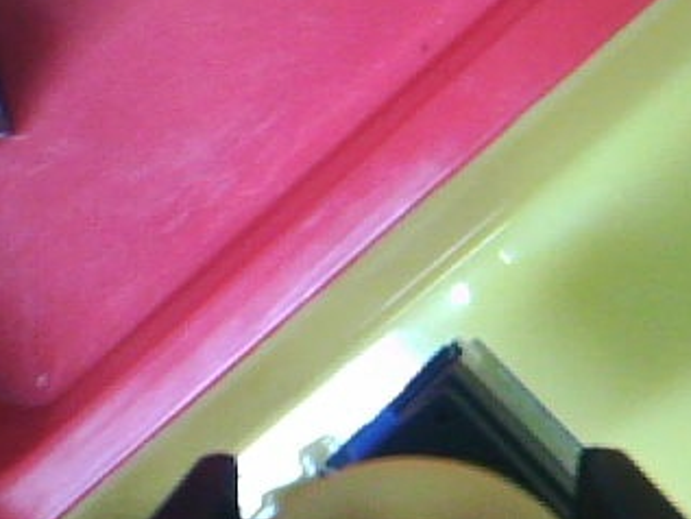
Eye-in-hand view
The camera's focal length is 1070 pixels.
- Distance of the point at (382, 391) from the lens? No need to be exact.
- 0.23 meters
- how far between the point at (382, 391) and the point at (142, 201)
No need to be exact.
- 0.07 meters
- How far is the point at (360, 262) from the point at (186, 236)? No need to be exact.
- 0.05 meters
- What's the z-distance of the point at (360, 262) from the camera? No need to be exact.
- 0.20 meters
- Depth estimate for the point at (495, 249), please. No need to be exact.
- 0.23 meters
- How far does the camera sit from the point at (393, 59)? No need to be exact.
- 0.23 meters
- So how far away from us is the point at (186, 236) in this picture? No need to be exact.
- 0.24 meters
